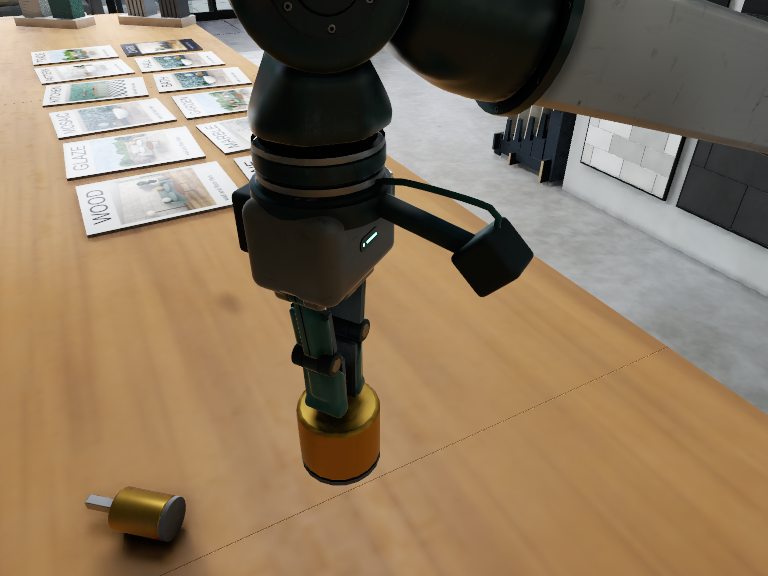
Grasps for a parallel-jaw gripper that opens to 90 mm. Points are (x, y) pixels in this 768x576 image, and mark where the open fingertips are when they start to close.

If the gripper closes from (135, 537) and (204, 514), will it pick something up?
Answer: No

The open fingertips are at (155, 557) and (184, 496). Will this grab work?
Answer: Yes

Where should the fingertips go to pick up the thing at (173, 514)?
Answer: [[135, 574], [164, 480]]

